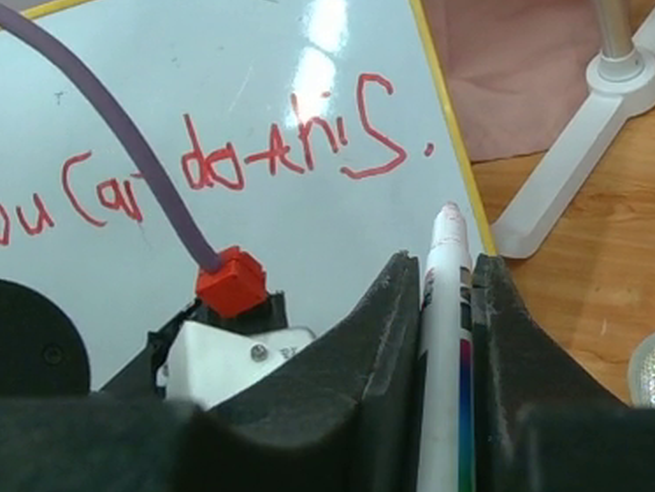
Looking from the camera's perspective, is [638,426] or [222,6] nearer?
[638,426]

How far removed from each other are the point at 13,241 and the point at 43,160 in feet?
0.17

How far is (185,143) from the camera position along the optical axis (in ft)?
1.46

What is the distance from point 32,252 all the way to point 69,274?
25mm

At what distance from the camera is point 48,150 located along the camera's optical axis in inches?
18.37

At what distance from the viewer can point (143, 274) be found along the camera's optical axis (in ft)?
1.54

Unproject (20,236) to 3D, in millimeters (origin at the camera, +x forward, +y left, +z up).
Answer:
(483, 174, 7)

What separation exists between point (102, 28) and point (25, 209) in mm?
116

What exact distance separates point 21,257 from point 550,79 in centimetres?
39.1

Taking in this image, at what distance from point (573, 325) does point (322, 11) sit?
244 mm

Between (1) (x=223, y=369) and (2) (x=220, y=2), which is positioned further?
(2) (x=220, y=2)

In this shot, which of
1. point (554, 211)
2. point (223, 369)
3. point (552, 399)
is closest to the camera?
point (552, 399)

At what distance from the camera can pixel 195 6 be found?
1.395ft

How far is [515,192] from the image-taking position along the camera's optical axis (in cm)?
55.2

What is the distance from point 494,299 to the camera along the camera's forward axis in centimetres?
11.4

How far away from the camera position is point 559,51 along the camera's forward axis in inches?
23.63

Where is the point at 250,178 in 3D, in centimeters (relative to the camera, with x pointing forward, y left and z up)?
(44.2, 4.1, 3.9)

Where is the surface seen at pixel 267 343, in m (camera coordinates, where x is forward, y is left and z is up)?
(0.283, 0.020, -0.034)

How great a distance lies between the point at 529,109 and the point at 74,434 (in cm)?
57.7

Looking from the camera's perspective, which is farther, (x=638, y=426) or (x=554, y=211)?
(x=554, y=211)

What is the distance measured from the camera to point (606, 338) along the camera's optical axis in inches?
17.65

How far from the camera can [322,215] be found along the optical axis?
0.44 metres

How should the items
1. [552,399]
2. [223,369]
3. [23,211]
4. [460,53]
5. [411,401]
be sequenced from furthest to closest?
[460,53], [23,211], [223,369], [411,401], [552,399]
